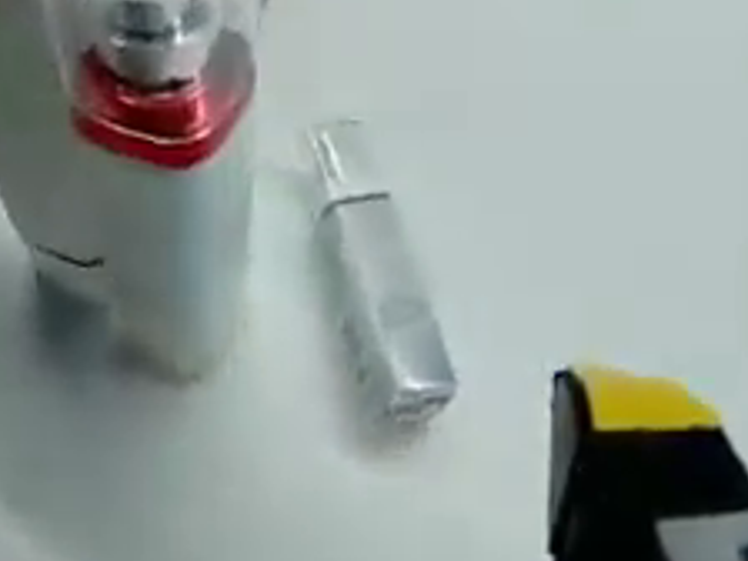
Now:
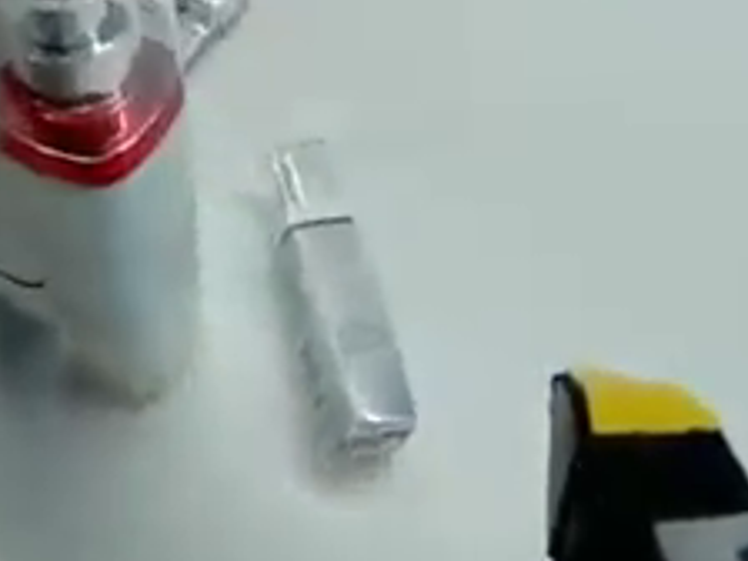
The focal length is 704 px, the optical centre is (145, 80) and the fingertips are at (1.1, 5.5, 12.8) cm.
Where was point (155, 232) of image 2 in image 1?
[216, 211]
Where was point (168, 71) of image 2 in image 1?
[243, 60]
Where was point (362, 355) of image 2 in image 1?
[402, 328]
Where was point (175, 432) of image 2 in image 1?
[219, 406]
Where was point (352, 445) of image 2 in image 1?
[396, 412]
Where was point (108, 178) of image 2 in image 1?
[187, 161]
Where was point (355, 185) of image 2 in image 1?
[389, 163]
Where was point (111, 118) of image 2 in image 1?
[190, 104]
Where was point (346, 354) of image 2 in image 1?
[387, 327]
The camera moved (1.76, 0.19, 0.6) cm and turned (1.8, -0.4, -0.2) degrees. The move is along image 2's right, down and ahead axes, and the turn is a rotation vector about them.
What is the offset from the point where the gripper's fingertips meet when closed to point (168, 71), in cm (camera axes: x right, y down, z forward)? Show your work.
Match in image 1: (243, 60)
Lens distortion: small
Without the rotation = (243, 60) rotated by (-1.8, 0.4, 0.2) degrees = (248, 82)
Shift in x = 248 - 168 = 80 px
Pixels from centre = 248 - 145 = 103 px
Depth = (focal length * move right - pixels from centre * move ahead) / shift = (704 * 1.76 - 103 * 0.6) / 80 = (1239.04 - 61.8) / 80 = 1177.24 / 80 = 14.7 cm
Right of the camera = (x - centre x) * depth / focal length = (168 - 145) * 14.7 / 704 = 0.5 cm
Down from the camera = (y - centre y) * depth / focal length = (71 - 80) * 14.7 / 704 = -0.2 cm
From the fingertips = (right, down, depth) - fingertips = (0.5, -0.2, 14.7) - (1.1, 5.5, 12.8) = (-0.6, -5.7, 1.9) cm
Would the fingertips close on that exact spot? no
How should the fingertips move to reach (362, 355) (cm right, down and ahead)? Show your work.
Match in image 1: (402, 328)
Lens distortion: too large to triangulate
Depth by eye: about 19.6 cm
Right of the camera: about 6.6 cm
Down from the camera: about 8.4 cm
From the fingertips = (right, down, depth) - fingertips = (6.6, 8.4, 19.6) - (1.1, 5.5, 12.8) = (5.5, 2.9, 6.8) cm
Would the fingertips close on that exact spot? no
